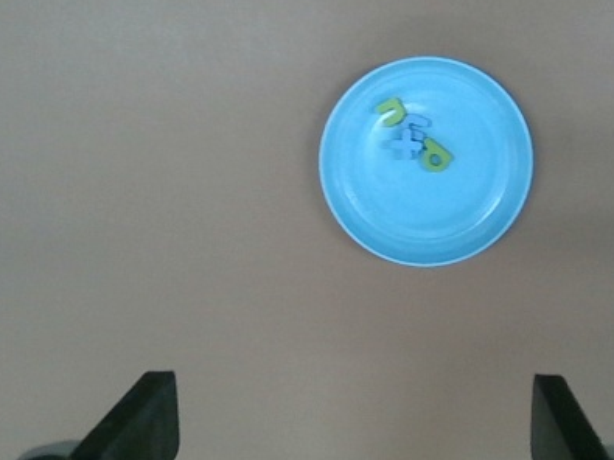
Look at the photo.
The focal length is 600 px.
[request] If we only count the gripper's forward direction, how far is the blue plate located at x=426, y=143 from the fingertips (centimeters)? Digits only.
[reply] 42
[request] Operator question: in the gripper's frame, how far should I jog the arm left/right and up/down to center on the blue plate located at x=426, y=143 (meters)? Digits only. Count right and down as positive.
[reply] (+0.04, -0.06)
